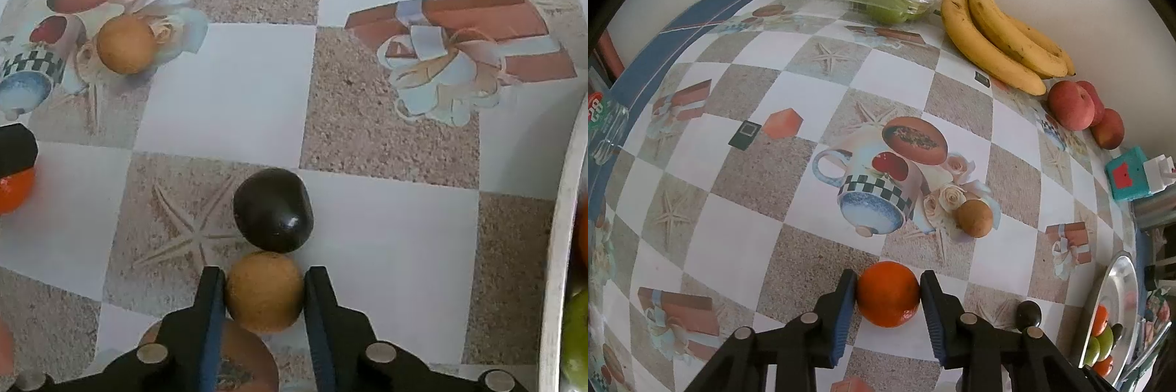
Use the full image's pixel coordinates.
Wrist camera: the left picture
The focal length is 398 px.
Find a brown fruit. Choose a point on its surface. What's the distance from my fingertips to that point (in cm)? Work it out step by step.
Where the fingertips would meet: at (262, 286), depth ≈ 12.9 cm
Brown fruit: at (264, 293), depth ≈ 10.7 cm
Ahead = object depth - fingertip depth = 10.7 - 12.9 = -2.2 cm
Right of the fingertips ≈ 0.0 cm
Down from the fingertips ≈ -0.4 cm
Total distance = sqrt(ahead^2 + right^2 + down^2) = sqrt((-2.2)^2 + 0.0^2 + (-0.4)^2) = 2.2 cm
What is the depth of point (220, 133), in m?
0.147
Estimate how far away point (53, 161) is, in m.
0.158
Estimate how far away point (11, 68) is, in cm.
18.0
